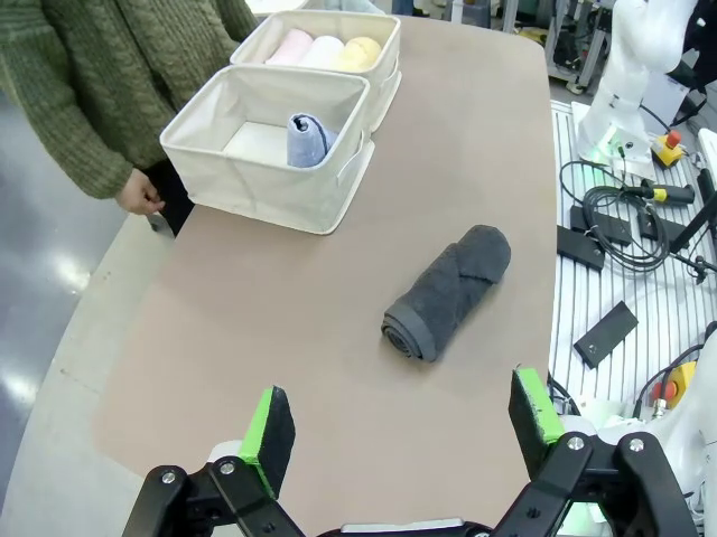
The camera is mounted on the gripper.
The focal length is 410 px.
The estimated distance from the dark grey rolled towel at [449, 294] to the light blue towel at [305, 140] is 25.1 centimetres.
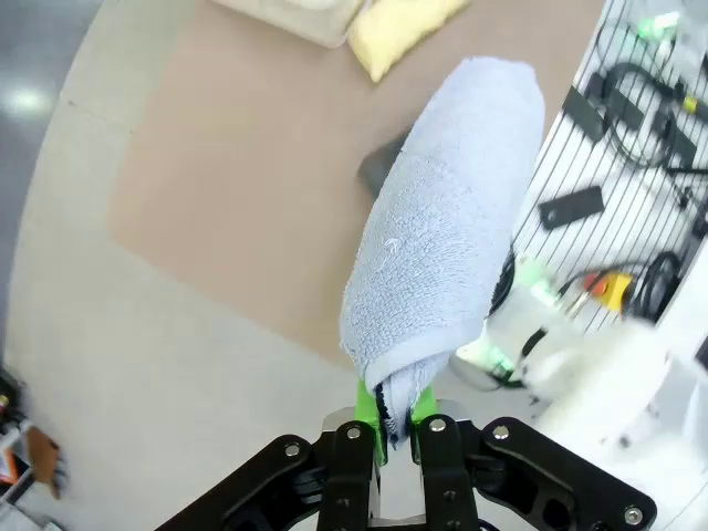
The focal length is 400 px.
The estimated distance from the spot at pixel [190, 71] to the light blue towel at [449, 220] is 57.8 centimetres.
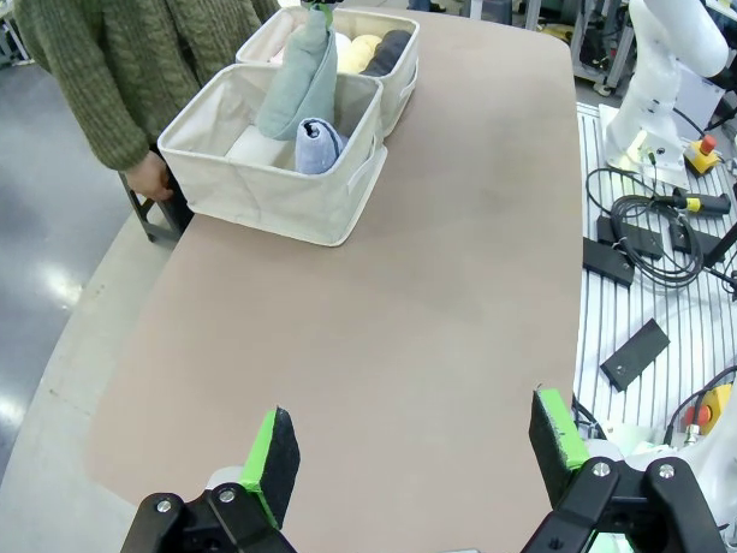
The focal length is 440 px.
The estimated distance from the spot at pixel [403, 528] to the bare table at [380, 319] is 26.0 centimetres.
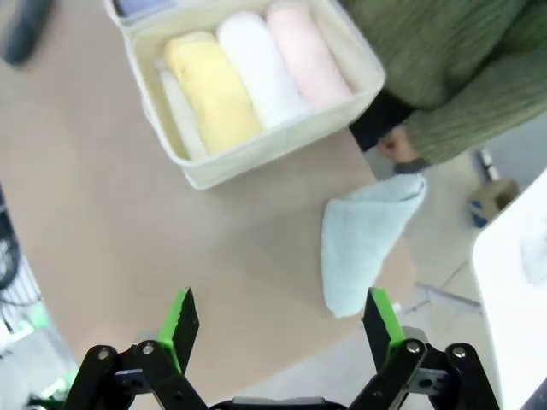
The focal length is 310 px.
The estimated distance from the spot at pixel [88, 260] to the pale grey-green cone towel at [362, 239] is 40.8 centimetres.
